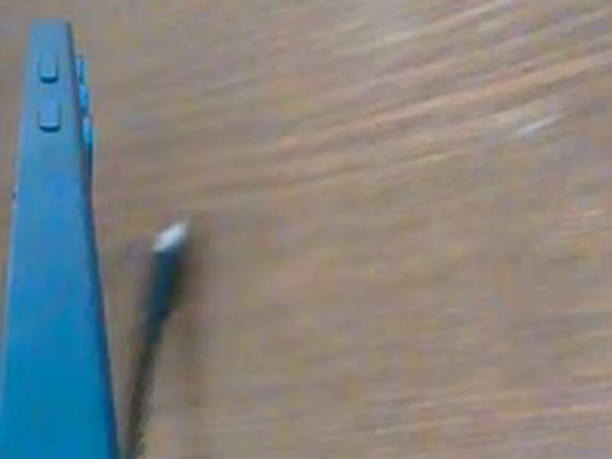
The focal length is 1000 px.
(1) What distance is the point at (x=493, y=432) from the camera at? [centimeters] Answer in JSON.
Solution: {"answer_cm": 24.6}
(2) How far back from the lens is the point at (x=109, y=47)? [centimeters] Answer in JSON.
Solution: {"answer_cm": 30.7}
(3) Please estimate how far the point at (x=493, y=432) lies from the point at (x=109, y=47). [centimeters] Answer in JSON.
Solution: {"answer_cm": 15.7}
